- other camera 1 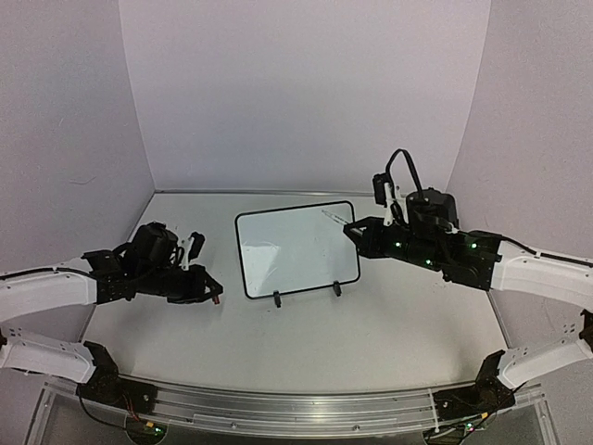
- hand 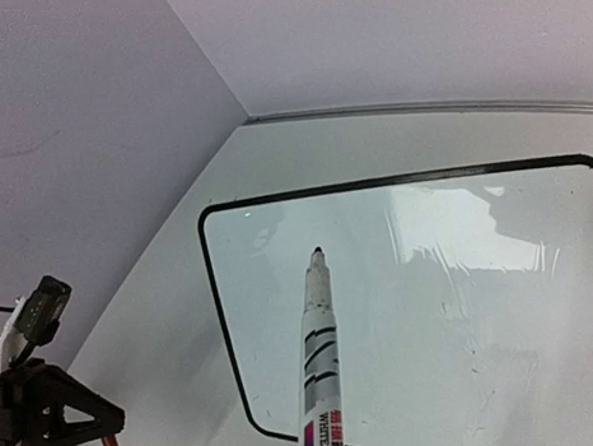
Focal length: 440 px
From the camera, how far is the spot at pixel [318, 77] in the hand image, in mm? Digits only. 728
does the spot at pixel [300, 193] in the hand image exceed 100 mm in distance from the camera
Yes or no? Yes
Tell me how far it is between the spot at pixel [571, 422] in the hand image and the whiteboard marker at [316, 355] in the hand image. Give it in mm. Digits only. 233
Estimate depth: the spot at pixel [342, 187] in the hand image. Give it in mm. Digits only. 278
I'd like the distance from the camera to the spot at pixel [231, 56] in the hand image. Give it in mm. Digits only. 797
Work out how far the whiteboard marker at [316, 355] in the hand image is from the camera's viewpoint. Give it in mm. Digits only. 101
